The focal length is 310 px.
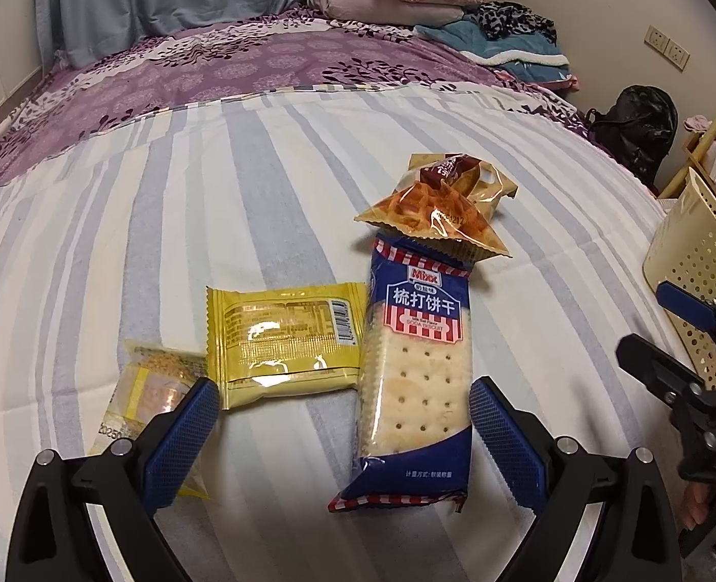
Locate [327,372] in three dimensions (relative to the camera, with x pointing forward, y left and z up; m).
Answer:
(0.124, 0.012, -0.033)

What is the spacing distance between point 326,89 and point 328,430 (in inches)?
21.16

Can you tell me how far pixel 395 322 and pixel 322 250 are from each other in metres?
0.064

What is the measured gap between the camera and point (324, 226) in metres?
0.180

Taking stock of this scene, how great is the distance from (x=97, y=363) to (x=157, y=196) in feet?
0.433

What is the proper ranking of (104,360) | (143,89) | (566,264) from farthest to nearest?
(143,89) > (566,264) > (104,360)

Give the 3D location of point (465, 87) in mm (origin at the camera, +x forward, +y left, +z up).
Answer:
(595, -259, 476)

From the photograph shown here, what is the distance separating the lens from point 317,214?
18.6 centimetres

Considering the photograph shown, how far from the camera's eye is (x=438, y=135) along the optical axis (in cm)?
27.6

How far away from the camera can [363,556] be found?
9.2 cm

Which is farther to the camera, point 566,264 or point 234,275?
point 566,264

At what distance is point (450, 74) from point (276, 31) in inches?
22.21

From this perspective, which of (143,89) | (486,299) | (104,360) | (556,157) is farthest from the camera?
(143,89)

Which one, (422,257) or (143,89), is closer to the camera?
(422,257)

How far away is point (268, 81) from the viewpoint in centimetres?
47.9

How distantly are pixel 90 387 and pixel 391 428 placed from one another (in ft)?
0.480

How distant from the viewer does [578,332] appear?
16.2cm

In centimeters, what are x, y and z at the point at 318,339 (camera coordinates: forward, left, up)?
(13.0, 1.7, -2.0)

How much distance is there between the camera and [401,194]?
159mm

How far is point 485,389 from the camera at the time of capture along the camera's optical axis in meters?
0.101

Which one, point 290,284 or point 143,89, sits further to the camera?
point 143,89

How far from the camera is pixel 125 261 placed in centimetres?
15.5

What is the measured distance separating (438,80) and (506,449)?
77.3 centimetres
